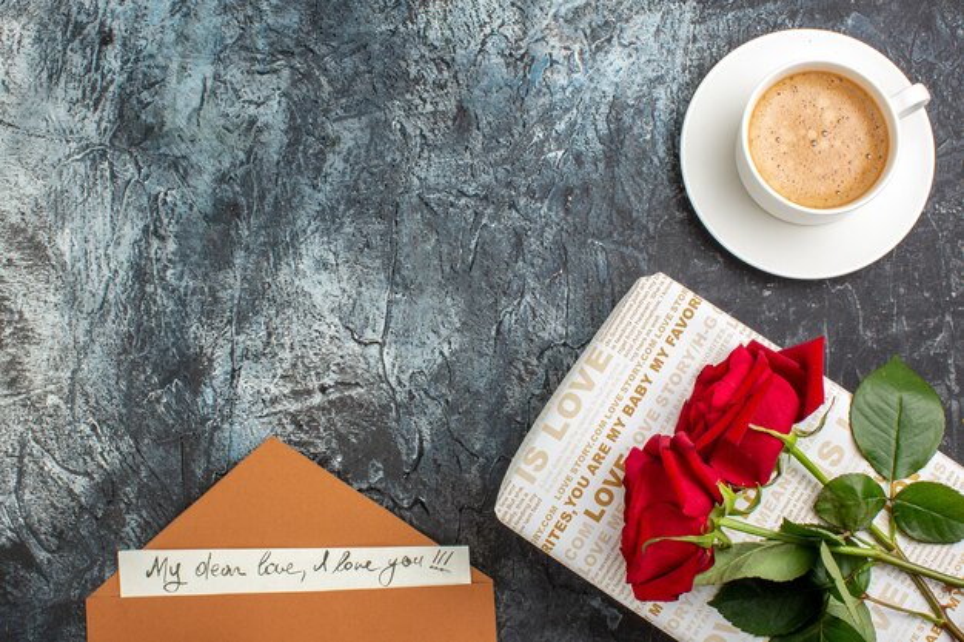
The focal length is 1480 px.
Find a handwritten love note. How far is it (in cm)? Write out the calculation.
Position in the image: (290, 568)
Edge pixels: (120, 575), (468, 565)
Size in the image = sqrt((468 - 120)^2 + (575 - 565)^2) = 348 px
True size ≈ 20.5 cm
Depth = focal length * true size / size in the image = 1480 * 20.5 / 348 = 87.2 cm
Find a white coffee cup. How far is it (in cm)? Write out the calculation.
Position in the image: (887, 110)
Edge pixels: (749, 191), (923, 85)
Size in the image = sqrt((923 - 749)^2 + (191 - 85)^2) = 204 px
True size ≈ 11.4 cm
Depth = focal length * true size / size in the image = 1480 * 11.4 / 204 = 82.7 cm
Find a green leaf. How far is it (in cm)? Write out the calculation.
Position in the image: (897, 421)
Edge pixels: (890, 359), (903, 478)
Size in the image = sqrt((903 - 890)^2 + (478 - 359)^2) = 120 px
True size ≈ 6.3 cm
Depth = focal length * true size / size in the image = 1480 * 6.3 / 120 = 77.7 cm
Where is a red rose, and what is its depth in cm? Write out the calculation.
Position in the image: (666, 514)
Edge pixels: (659, 599), (675, 434)
Size in the image = sqrt((675 - 659)^2 + (599 - 434)^2) = 166 px
True size ≈ 8.4 cm
Depth = focal length * true size / size in the image = 1480 * 8.4 / 166 = 74.9 cm
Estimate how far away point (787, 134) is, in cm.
83.6
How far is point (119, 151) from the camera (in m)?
0.887
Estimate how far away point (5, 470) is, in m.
0.881
